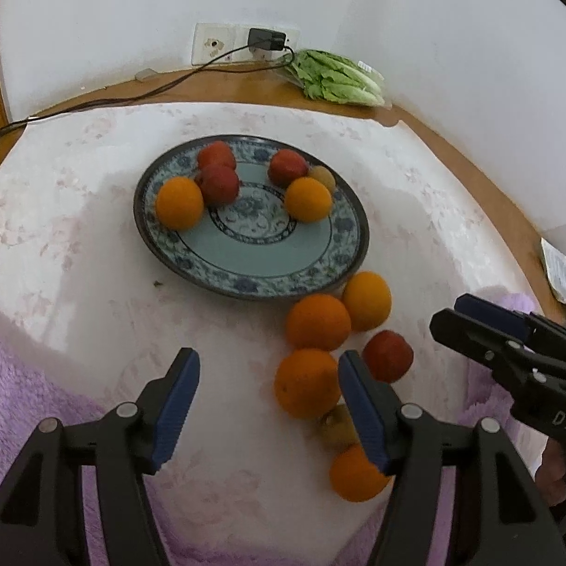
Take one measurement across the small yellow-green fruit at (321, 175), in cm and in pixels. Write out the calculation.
Physical size ≈ 2.6 cm
Endpoints: (311, 167), (336, 186)
Apparent size = √((336 − 311)² + (186 − 167)²) = 31 px
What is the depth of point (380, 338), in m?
0.151
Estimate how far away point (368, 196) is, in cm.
26.8
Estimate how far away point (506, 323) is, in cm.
13.3
